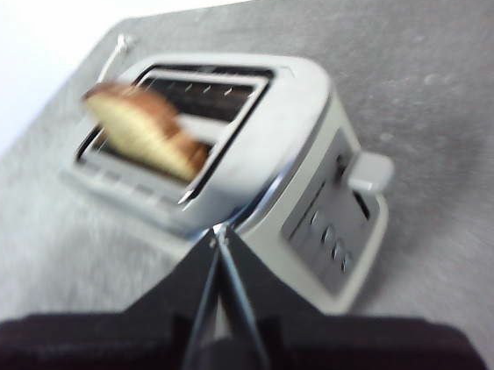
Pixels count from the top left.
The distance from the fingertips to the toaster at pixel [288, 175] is 109mm.
